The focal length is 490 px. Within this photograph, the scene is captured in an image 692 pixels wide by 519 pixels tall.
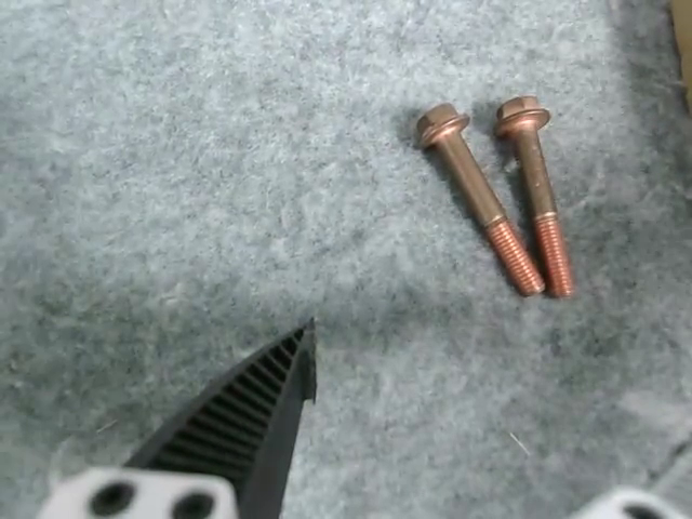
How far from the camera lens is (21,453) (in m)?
0.142

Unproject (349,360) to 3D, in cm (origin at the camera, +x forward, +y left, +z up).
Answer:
(16.2, -0.1, -3.4)

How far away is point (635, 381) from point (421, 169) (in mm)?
107

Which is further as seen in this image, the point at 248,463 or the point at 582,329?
the point at 582,329

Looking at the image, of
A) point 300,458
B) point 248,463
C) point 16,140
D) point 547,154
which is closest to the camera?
point 248,463

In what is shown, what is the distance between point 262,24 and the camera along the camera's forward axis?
20.3cm

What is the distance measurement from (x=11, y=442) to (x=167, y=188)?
0.300 ft

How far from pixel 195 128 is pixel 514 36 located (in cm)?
14.3

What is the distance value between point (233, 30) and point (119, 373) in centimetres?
13.9

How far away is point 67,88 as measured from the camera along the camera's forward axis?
18.2 centimetres

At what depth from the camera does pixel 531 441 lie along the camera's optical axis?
0.161 m

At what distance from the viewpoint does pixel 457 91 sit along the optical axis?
0.203 m

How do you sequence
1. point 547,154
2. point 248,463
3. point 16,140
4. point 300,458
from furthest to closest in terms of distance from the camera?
point 547,154 > point 16,140 > point 300,458 > point 248,463

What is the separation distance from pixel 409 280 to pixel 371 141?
2.27 inches

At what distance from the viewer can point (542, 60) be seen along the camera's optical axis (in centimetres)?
21.3

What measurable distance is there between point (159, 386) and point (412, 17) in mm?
179

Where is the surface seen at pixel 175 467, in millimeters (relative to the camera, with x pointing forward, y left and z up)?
(81, 28, -35)

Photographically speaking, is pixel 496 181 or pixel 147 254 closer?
pixel 147 254

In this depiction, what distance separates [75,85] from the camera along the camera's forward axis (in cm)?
18.3

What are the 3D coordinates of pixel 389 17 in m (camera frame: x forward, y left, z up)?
(0.212, -0.019, 0.104)

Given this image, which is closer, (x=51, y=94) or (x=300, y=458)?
(x=300, y=458)

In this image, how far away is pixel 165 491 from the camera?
0.071 metres

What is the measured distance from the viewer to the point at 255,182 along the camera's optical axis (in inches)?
7.05
